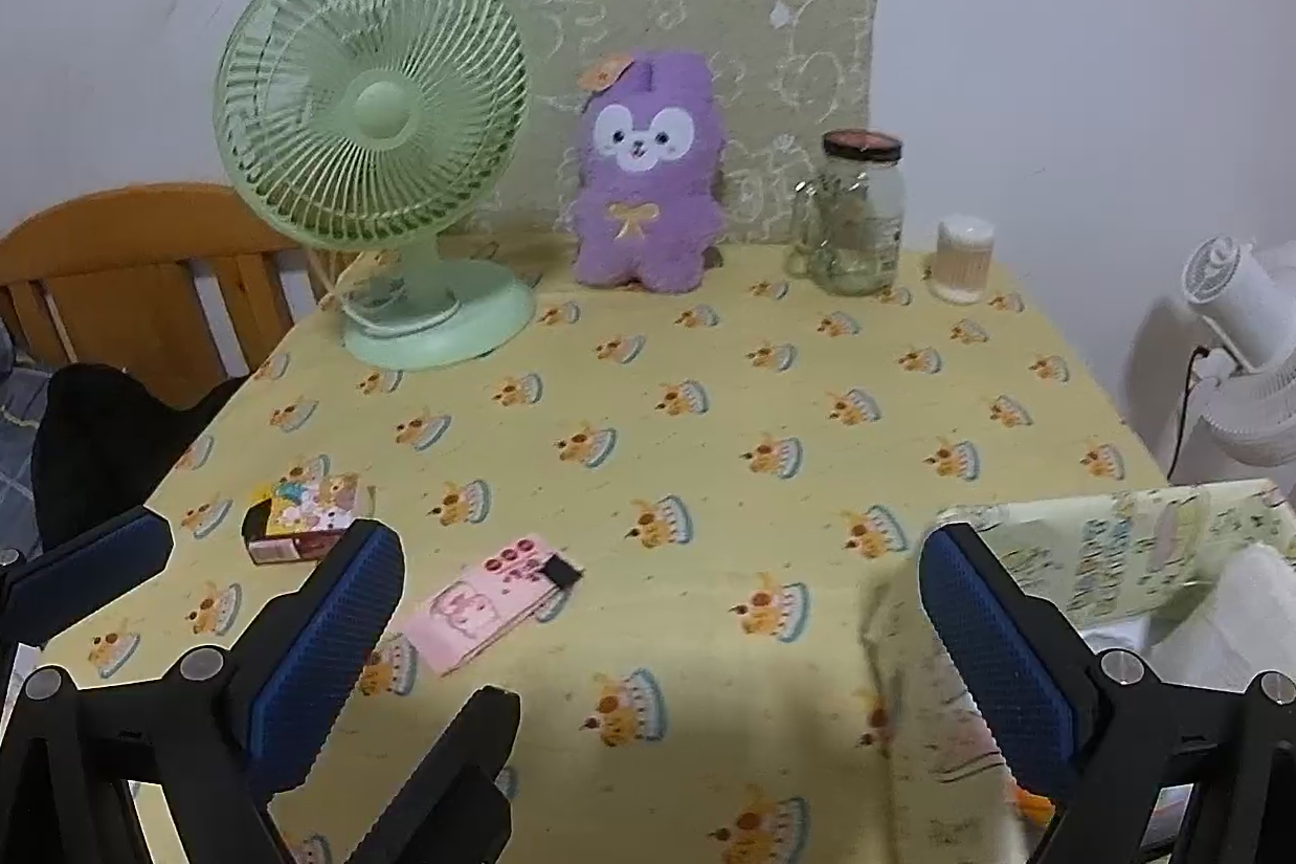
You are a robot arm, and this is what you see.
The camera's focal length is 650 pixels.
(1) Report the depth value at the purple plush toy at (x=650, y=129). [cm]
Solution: 55.6 centimeters.
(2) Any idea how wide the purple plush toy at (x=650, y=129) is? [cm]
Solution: 12.3 centimeters.
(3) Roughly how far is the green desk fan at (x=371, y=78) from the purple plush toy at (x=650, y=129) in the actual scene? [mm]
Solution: 276 millimeters.
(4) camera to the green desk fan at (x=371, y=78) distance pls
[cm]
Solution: 33.8 centimeters.
